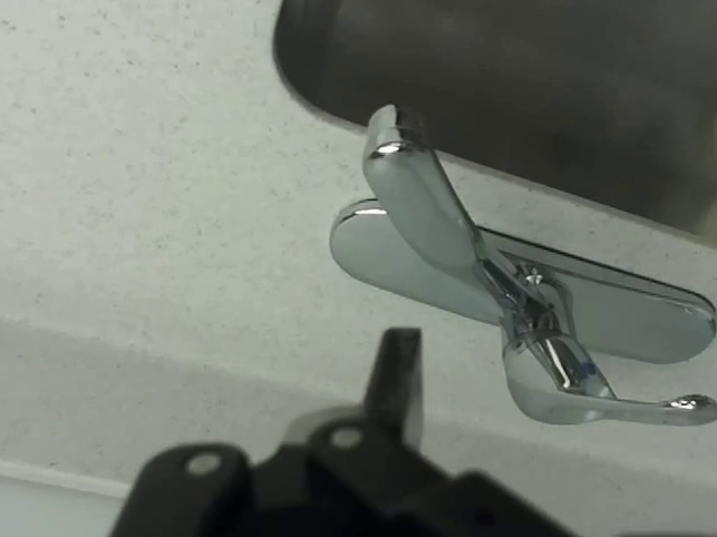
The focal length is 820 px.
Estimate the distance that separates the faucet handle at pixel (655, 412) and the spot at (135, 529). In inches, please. Just about 12.3 inches.
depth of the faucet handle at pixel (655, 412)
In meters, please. About 0.365 meters.
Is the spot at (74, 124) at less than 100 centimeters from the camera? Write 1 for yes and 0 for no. 1
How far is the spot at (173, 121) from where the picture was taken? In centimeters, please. 44.9 centimeters or so.
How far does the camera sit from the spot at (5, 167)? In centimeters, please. Its depth is about 47.6 centimeters.
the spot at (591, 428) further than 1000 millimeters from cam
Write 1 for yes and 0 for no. 0
